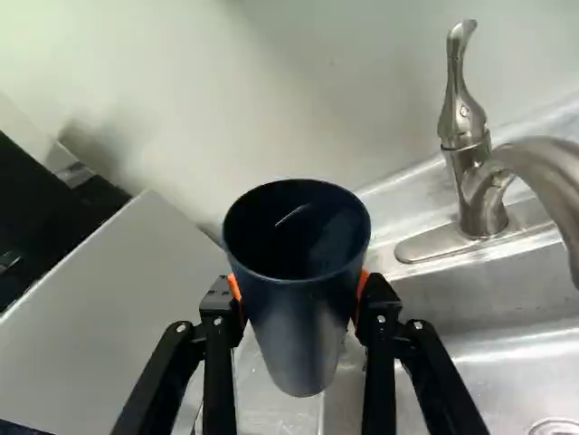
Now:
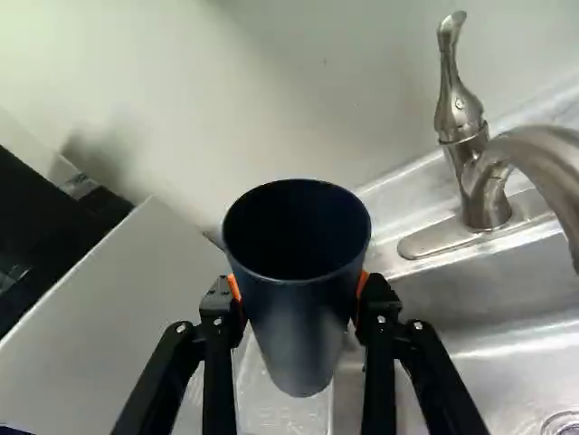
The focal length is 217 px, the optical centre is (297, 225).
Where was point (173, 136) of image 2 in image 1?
[174, 128]
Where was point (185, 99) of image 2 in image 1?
[188, 91]
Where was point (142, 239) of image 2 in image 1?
[138, 231]
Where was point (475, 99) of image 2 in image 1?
[479, 107]
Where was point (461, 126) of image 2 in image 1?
[464, 133]
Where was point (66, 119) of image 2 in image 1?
[65, 105]
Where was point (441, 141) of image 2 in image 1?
[443, 147]
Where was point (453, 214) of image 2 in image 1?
[451, 220]
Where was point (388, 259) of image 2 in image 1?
[384, 262]
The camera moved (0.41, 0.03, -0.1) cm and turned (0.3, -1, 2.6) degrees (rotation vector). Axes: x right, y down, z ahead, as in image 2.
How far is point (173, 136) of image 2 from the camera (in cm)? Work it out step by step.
Match in image 1: (174, 128)
Lens distortion: small
With the camera's turn undone = (174, 128) rotated by (-0.3, 1, -2.6) degrees = (175, 136)
Parallax in x = 175 − 173 = 2 px, too small to triangulate
Depth by eye ≈ 41.0 cm
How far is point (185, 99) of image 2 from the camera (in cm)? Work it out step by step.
Match in image 1: (188, 91)
Lens distortion: small
With the camera's turn undone = (188, 91) rotated by (-0.3, 1, -2.6) degrees = (187, 99)
Parallax in x = 187 − 185 = 2 px, too small to triangulate
Depth by eye ≈ 36.4 cm
